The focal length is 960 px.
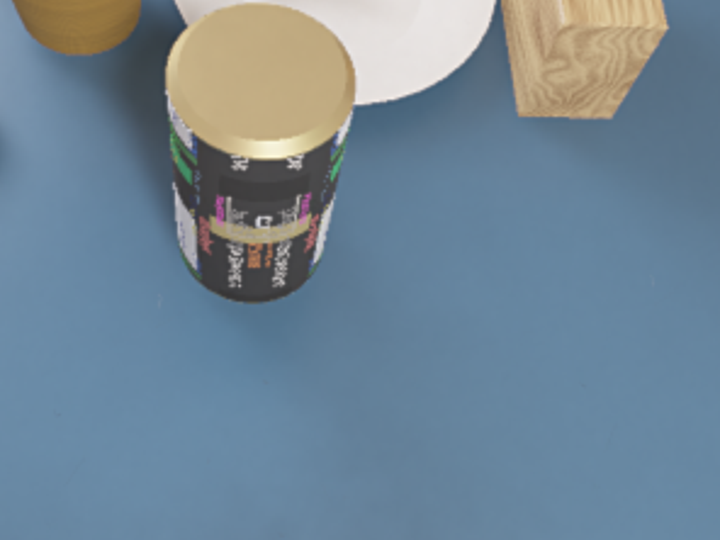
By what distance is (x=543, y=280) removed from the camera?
17.92 inches

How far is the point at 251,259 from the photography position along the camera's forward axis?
15.25 inches

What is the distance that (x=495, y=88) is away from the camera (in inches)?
19.80

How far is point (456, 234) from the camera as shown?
1.510 feet

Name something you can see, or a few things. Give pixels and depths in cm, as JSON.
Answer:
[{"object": "can", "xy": [256, 147], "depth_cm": 32.3}]
